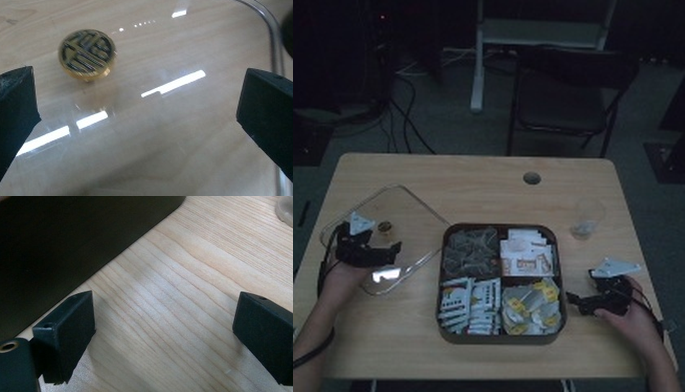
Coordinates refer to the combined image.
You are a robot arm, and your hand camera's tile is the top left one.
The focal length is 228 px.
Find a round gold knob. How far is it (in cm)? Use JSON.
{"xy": [87, 52], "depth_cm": 12.9}
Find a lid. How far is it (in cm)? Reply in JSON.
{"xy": [187, 117], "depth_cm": 14.3}
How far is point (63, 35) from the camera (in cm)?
18.1
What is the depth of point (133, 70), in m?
0.162
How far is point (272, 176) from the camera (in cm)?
12.5
